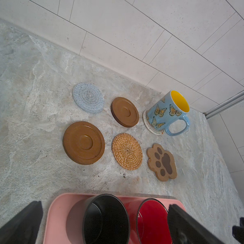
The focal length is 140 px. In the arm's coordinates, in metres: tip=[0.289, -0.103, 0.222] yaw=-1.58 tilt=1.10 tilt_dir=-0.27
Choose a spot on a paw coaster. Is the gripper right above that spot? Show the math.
Paw coaster: at (162, 162)
Spot straight below the gripper: (51, 218)
Offset right in the image ≈ 0.318 m
Offset up in the image ≈ 0.149 m
Image right, in the arm's axes = (cos(yaw), sin(yaw)) = (cos(-1.58), sin(-1.58)) = (-0.009, -1.000)
Image up, in the arm's axes = (-sin(yaw), cos(yaw)) = (1.000, -0.009)
Move = offset right · image right + offset up · image up = 0.318 · (-0.009, -1.000) + 0.149 · (1.000, -0.009) = (0.146, -0.319) m
Goal = tip + move = (0.289, -0.103) + (0.146, -0.319) = (0.435, -0.422) m
Distance to move = √(0.146² + (-0.319)²) = 0.351 m
Lined up (within 0.02 m)? 0.351 ≥ 0.02, so no
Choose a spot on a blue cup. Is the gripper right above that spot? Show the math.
Blue cup: at (168, 112)
Spot straight below the gripper: (51, 218)
Offset right in the image ≈ 0.290 m
Offset up in the image ≈ 0.271 m
Image right, in the arm's axes = (cos(yaw), sin(yaw)) = (cos(-1.58), sin(-1.58)) = (-0.009, -1.000)
Image up, in the arm's axes = (-sin(yaw), cos(yaw)) = (1.000, -0.009)
Move = offset right · image right + offset up · image up = 0.290 · (-0.009, -1.000) + 0.271 · (1.000, -0.009) = (0.268, -0.292) m
Goal = tip + move = (0.289, -0.103) + (0.268, -0.292) = (0.557, -0.395) m
Distance to move = √(0.268² + (-0.292)²) = 0.396 m
Lined up (within 0.02 m)? 0.396 ≥ 0.02, so no
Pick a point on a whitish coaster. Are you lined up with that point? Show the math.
Whitish coaster: at (149, 126)
Spot straight below the gripper: (51, 218)
Offset right in the image ≈ 0.287 m
Offset up in the image ≈ 0.268 m
Image right, in the arm's axes = (cos(yaw), sin(yaw)) = (cos(-1.58), sin(-1.58)) = (-0.009, -1.000)
Image up, in the arm's axes = (-sin(yaw), cos(yaw)) = (1.000, -0.009)
Move = offset right · image right + offset up · image up = 0.287 · (-0.009, -1.000) + 0.268 · (1.000, -0.009) = (0.265, -0.289) m
Goal = tip + move = (0.289, -0.103) + (0.265, -0.289) = (0.554, -0.392) m
Distance to move = √(0.265² + (-0.289)²) = 0.392 m
Lined up (within 0.02 m)? 0.392 ≥ 0.02, so no
